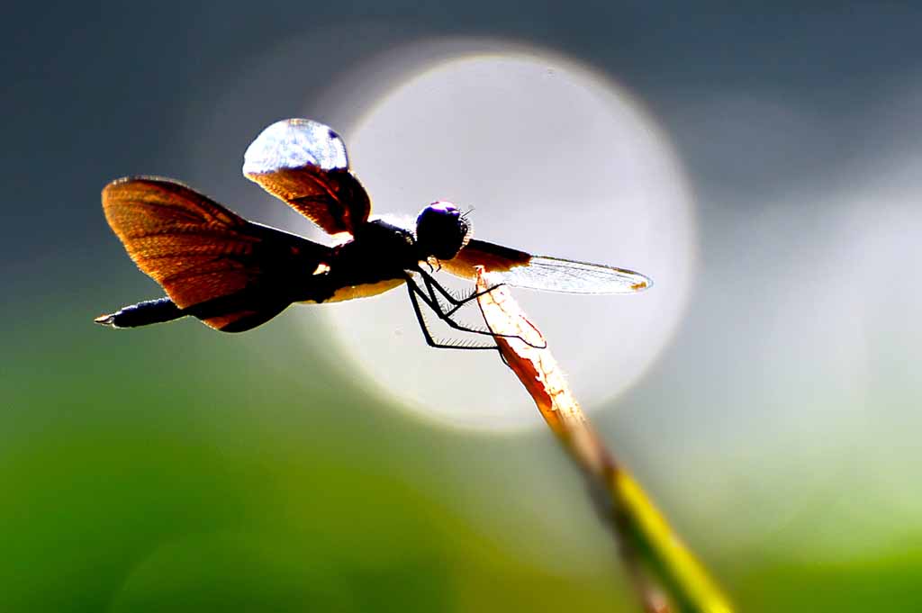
What distance separates the dragonfly from the camera? Roughly is fine. Reply in plain English.
Depth: 12 cm.

